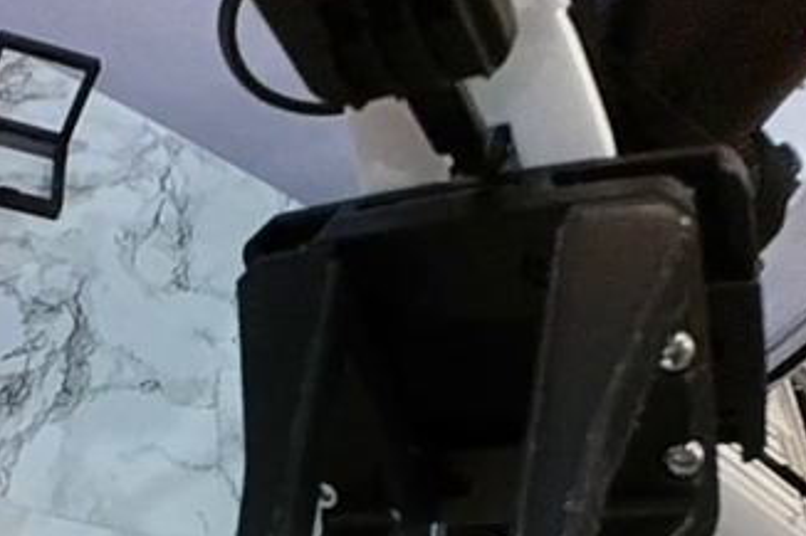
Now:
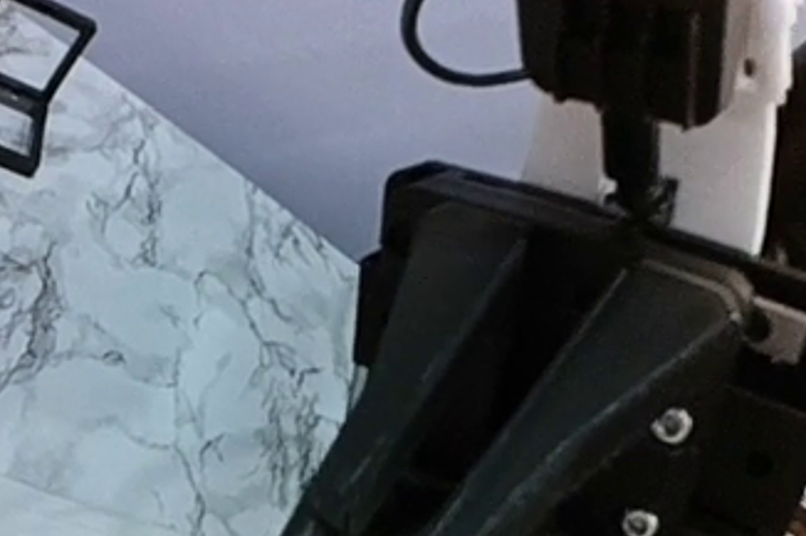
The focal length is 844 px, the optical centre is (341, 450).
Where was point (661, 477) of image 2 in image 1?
moved
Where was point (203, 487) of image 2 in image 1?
hidden
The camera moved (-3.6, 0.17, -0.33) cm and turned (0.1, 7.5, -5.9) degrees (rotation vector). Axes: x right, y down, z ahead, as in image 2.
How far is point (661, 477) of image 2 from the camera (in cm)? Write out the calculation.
Match in image 1: it moved, so can't triangulate
Estimated depth ≈ 14.1 cm
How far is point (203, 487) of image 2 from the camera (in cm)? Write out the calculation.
Match in image 1: hidden, so can't triangulate
Estimated depth ≈ 43.1 cm
